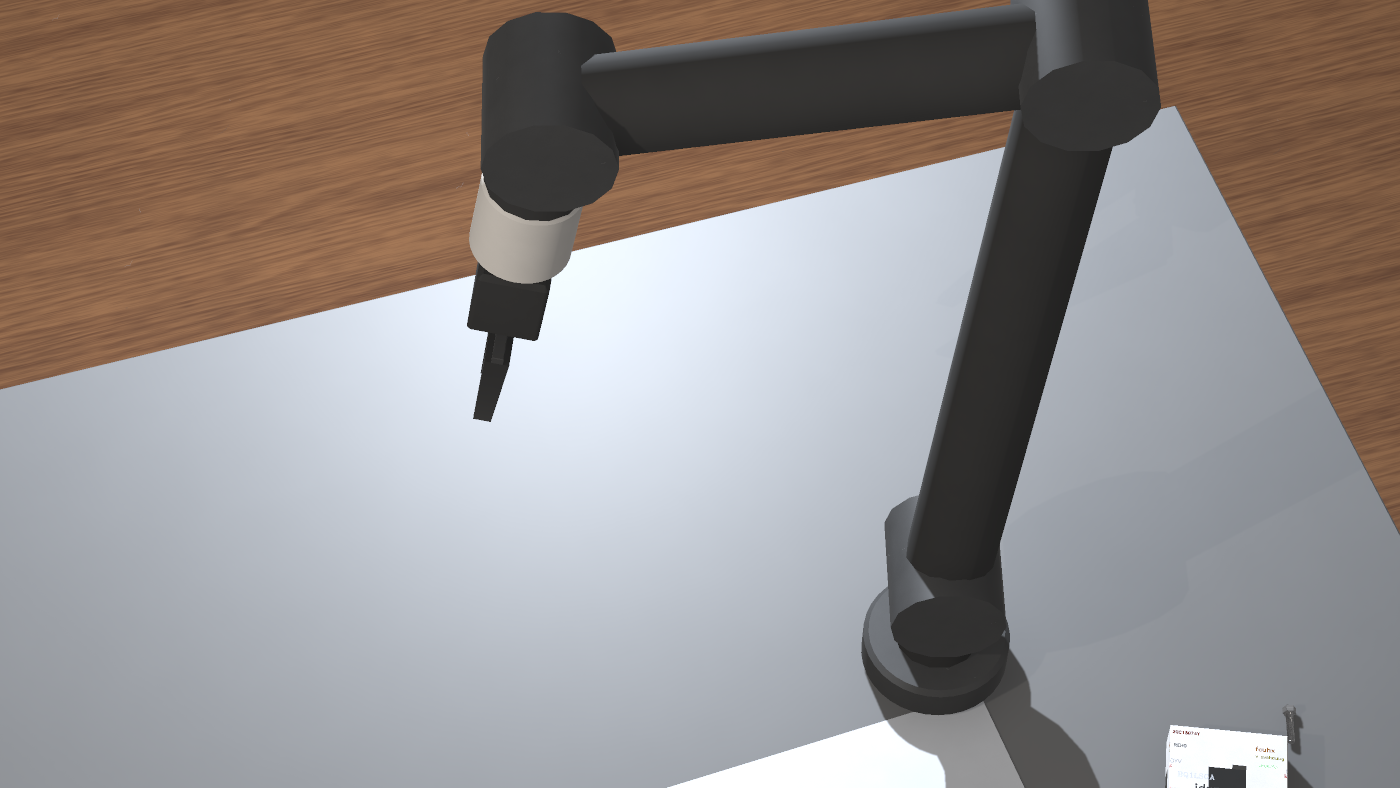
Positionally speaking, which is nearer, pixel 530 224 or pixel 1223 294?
pixel 530 224

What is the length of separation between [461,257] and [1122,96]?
6.119 ft

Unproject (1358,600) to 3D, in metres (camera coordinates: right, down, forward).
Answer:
(0.530, 0.166, 2.929)

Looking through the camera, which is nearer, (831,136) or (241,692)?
(241,692)

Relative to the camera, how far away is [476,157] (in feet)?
13.586

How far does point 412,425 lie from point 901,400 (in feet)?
1.337

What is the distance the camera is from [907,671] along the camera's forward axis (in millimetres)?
2838

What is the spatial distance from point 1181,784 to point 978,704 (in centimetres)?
17.5

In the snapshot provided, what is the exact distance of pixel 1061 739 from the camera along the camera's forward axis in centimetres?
284.6

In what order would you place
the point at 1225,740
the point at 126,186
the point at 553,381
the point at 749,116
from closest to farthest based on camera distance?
the point at 749,116
the point at 1225,740
the point at 553,381
the point at 126,186

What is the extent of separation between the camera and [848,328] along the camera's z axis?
10.101ft

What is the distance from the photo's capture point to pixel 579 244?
407.0 cm

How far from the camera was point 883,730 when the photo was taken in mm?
2846

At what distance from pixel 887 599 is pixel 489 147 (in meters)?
0.711

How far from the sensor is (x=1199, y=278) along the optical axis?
3.118m

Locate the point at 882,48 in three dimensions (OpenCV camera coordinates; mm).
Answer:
(115, -218, 2290)

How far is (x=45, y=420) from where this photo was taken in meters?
3.005

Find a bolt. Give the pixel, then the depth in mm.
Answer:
[1289,715], 2856 mm
